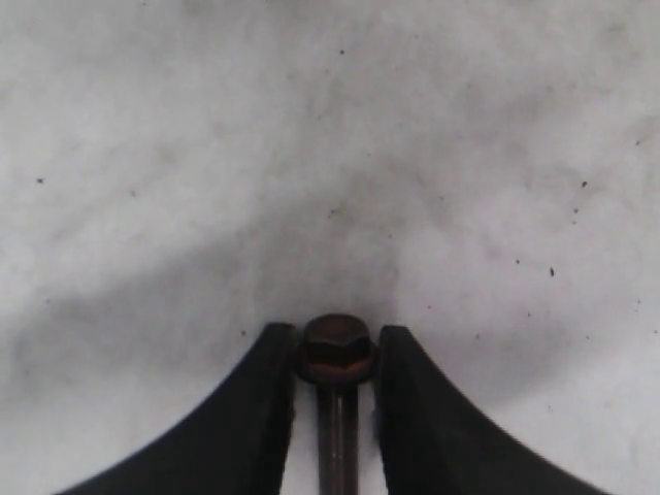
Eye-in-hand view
Planning a pinch grasp on the rusty bolt at [337, 350]: how wide is it?
roughly 17 millimetres
At what distance from the camera does the rusty bolt at [337, 350] appear?
roughly 107 millimetres
